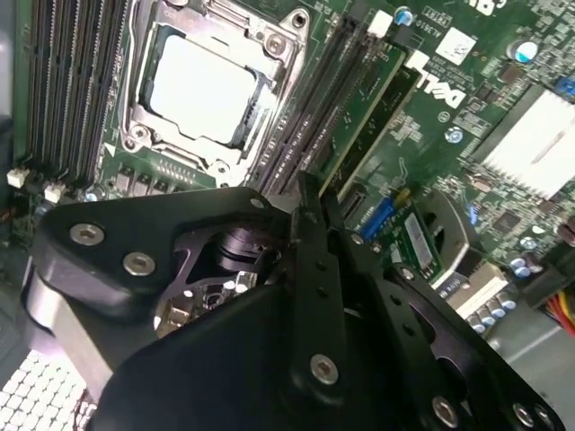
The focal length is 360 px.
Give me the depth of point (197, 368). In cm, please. I'd say 6.2 centimetres.
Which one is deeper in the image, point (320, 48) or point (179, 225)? Probably point (320, 48).
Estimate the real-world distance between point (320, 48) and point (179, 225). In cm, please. About 11.2 centimetres, straight-line.
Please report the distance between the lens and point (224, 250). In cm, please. Estimated at 11.3 centimetres.
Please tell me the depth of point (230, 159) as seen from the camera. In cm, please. About 18.9 centimetres from the camera.
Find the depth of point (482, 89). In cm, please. 16.4 centimetres, roughly.
